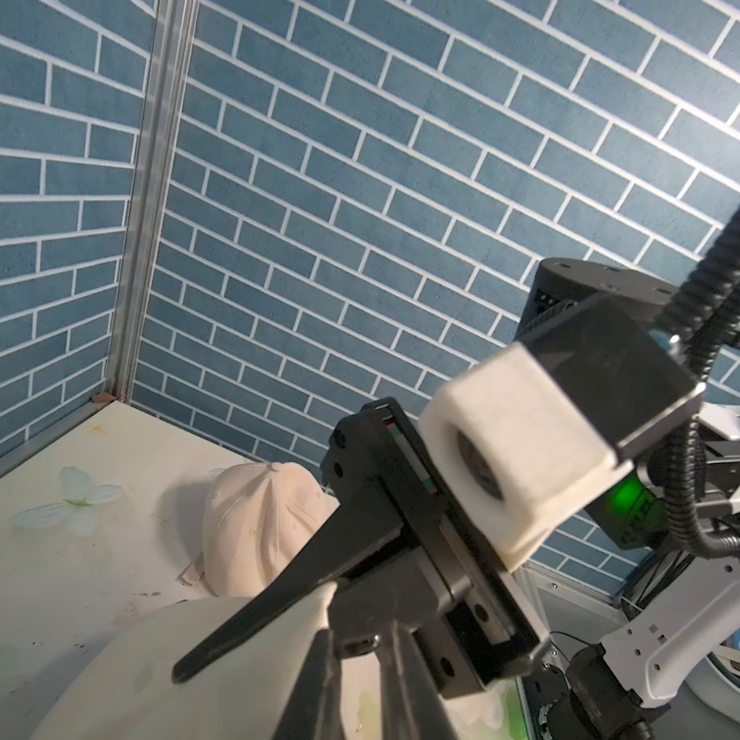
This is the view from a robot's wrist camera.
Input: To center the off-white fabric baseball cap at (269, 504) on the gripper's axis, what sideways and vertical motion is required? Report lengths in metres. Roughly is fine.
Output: Left: 0.11 m / down: 0.25 m.
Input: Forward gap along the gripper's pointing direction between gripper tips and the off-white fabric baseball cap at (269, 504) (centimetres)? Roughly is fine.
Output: 33 cm.
